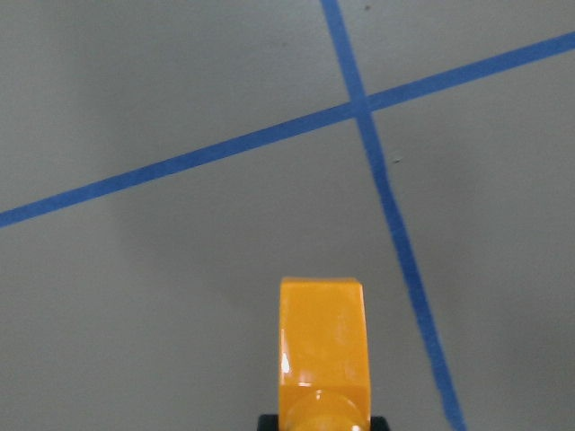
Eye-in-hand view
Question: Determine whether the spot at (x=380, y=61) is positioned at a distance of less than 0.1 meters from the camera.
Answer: No.

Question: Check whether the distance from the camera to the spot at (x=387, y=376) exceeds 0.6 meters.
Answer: No.

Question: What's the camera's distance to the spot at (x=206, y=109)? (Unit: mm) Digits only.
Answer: 266

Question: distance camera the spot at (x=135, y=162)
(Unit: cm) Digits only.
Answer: 27.1

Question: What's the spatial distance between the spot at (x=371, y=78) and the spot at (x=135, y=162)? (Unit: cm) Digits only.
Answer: 15.9

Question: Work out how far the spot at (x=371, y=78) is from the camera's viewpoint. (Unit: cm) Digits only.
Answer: 25.3

